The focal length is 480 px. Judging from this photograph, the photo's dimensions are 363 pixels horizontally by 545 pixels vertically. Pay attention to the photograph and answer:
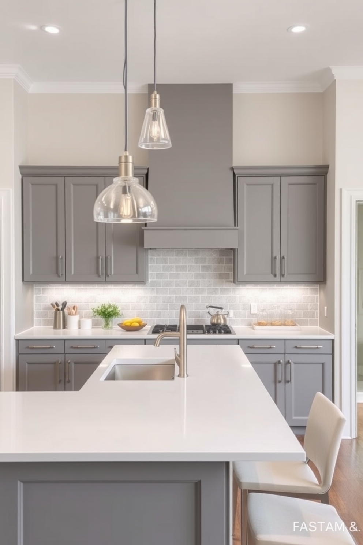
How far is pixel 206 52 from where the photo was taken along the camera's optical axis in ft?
13.1

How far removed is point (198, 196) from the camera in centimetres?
456

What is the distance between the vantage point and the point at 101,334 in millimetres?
4367

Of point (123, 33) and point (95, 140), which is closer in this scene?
point (123, 33)

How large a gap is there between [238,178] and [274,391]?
6.57 feet

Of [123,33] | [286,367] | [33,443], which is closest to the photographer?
[33,443]

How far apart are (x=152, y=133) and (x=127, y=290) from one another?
283cm

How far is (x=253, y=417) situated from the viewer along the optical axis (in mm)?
1923

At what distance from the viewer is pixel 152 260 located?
193 inches

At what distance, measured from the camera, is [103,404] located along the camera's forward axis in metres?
2.08

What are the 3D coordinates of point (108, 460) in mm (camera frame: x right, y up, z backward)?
(-239, -616, -1559)

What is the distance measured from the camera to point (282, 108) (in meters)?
4.85

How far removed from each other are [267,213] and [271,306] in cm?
97

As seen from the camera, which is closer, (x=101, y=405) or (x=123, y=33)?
(x=101, y=405)

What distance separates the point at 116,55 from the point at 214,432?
11.2 feet

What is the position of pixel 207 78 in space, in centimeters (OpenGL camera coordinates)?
(25, 184, -454)

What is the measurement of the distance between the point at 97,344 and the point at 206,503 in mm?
2805

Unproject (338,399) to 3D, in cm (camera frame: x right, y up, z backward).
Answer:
(142, -115, -430)

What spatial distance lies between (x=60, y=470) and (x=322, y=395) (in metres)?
1.34

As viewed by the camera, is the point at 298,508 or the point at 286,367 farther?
the point at 286,367

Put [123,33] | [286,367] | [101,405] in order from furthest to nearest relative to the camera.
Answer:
[286,367] > [123,33] > [101,405]

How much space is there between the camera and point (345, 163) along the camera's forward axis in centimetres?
435

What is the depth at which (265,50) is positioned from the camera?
3.97 metres
